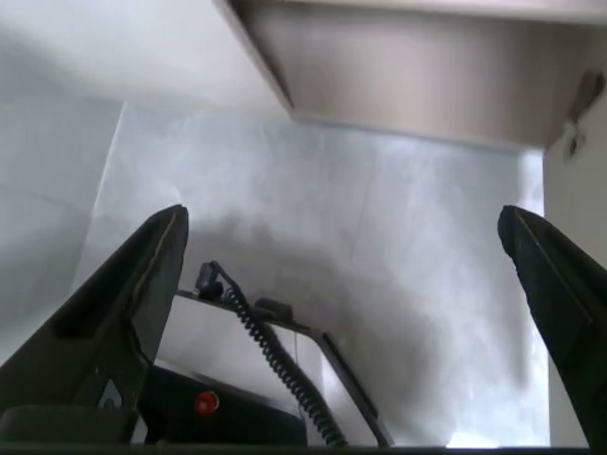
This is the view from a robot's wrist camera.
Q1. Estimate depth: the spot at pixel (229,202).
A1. 32.0 in

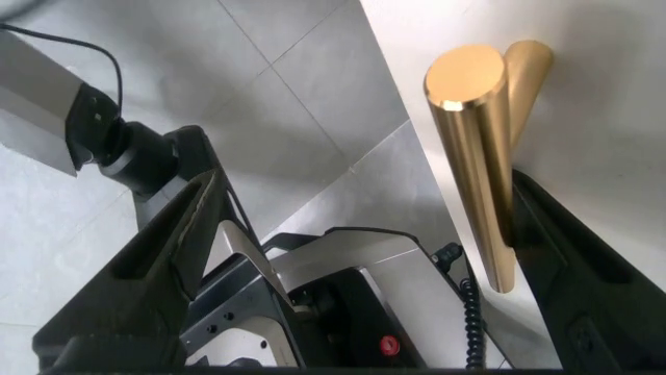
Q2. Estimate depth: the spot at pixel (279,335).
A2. 14.3 in

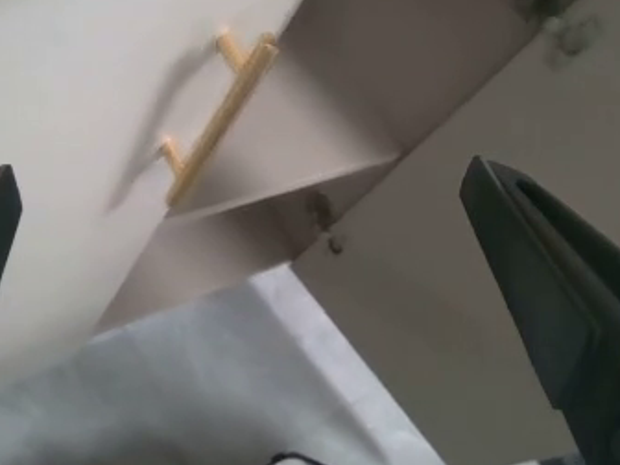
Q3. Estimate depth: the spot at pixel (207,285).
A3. 35.1 in

